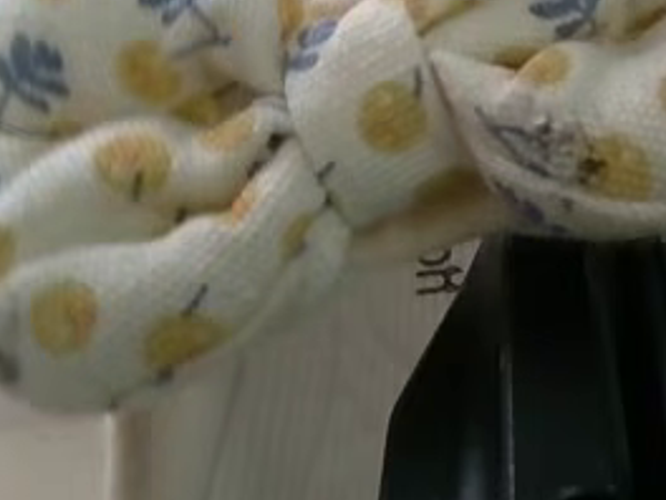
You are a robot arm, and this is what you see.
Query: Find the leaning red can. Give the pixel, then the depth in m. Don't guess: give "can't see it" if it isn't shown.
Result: can't see it
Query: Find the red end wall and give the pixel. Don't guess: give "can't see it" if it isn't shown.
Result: can't see it
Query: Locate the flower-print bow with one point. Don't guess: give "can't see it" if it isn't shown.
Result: (389, 74)
